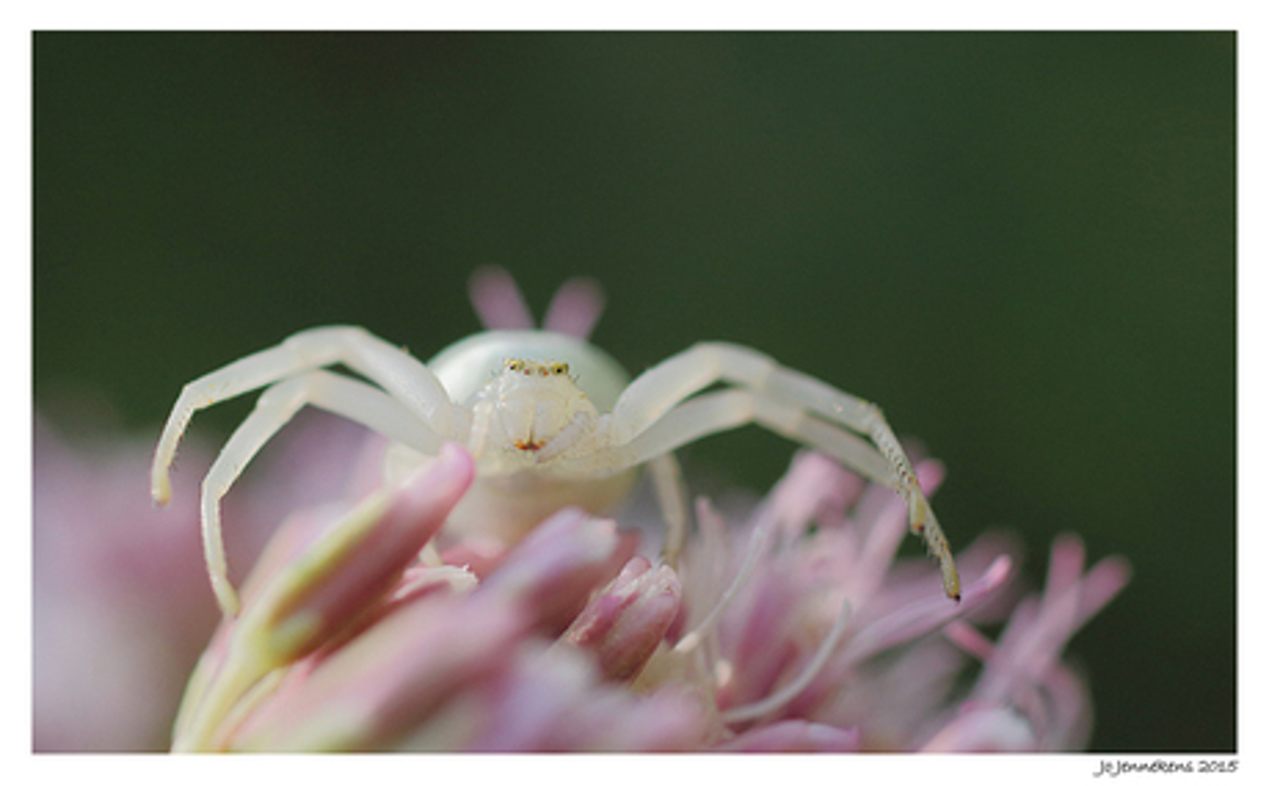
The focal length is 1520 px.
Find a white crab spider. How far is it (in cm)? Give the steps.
Location: (539, 423)
Edges: (175, 412), (892, 434)
Size in the image = √((892 - 175)² + (434 - 412)²) = 717 px
Actual size ≈ 2.1 cm
Depth = focal length × actual size / size in the image = 1520 × 2.1 / 717 = 4.5 cm
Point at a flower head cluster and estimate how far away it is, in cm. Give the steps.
Location: (633, 621)
Edges: (37, 613), (1113, 597)
Size in the image = √((1113 - 37)² + (613 - 597)²) = 1076 px
Actual size ≈ 2.8 cm
Depth = focal length × actual size / size in the image = 1520 × 2.8 / 1076 = 4.0 cm
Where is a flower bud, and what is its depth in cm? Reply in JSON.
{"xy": [321, 591], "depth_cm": 3.6}
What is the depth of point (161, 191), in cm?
6.0
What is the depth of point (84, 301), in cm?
5.7
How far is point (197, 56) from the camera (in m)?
0.06
